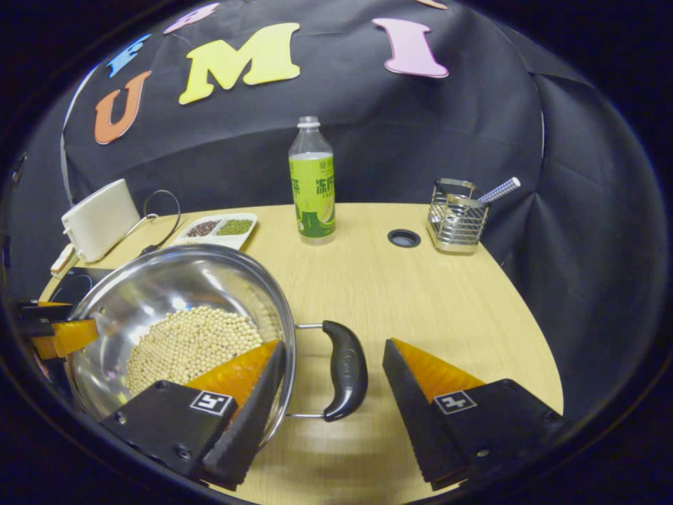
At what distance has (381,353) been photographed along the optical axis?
0.197m

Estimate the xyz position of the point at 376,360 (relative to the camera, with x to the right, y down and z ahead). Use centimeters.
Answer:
(3.9, 11.7, 19.0)

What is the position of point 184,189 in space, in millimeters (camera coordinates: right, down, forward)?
(-461, -224, 546)

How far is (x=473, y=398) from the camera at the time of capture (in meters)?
0.061

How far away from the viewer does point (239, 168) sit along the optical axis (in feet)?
1.753

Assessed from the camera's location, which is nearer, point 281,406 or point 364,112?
point 281,406

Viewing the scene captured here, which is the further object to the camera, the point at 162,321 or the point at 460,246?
the point at 460,246

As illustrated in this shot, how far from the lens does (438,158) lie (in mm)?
514

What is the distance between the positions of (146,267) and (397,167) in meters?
0.588

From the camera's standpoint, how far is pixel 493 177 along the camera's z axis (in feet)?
1.683

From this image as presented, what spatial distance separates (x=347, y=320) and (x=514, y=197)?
0.688 m

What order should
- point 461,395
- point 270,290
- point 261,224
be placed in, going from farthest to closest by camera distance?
point 261,224, point 270,290, point 461,395

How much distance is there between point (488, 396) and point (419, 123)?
619 millimetres

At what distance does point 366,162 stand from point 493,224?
1.506 ft

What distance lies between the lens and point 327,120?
47.2 centimetres

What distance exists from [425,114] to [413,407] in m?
0.639

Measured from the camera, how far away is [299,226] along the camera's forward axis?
0.348 meters

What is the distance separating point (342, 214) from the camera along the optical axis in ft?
1.444

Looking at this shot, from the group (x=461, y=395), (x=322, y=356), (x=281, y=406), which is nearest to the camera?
(x=461, y=395)

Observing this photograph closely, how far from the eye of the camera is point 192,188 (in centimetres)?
55.0

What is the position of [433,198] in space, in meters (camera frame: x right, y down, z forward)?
(0.164, -0.105, 0.346)

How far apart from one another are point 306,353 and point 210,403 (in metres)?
0.148

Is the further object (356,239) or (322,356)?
(356,239)
